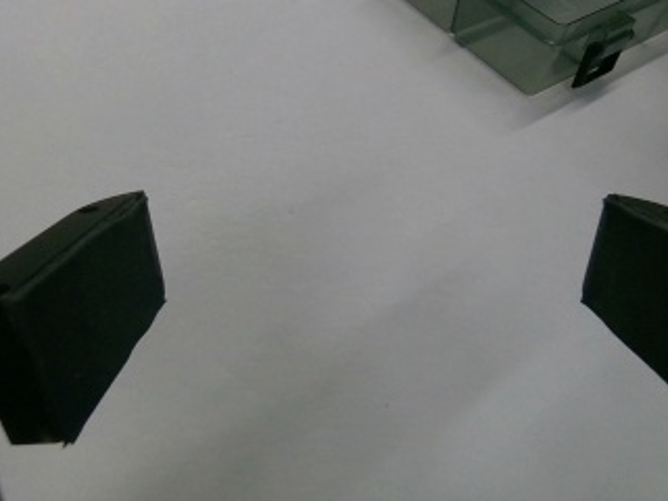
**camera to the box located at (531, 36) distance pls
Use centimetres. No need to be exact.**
21 cm

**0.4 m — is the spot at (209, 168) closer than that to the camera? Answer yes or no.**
Yes

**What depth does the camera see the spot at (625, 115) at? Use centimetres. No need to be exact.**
23 cm

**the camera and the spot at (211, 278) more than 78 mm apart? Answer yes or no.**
Yes

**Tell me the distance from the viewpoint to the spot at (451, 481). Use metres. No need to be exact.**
0.14 m

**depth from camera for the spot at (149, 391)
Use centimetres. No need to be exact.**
15 cm

